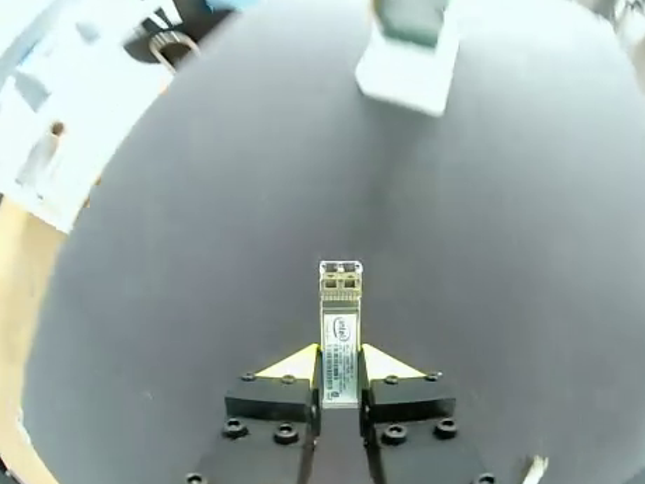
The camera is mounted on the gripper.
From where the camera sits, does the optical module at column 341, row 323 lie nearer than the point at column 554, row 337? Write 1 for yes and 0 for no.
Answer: 1
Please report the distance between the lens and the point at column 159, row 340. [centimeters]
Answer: roughly 18.7 cm
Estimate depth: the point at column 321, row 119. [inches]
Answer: roughly 9.3 in
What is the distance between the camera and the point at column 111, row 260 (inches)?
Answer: roughly 8.4 in
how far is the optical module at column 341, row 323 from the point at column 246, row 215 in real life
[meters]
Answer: roughly 0.136 m
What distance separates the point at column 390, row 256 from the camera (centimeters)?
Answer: roughly 19.3 cm
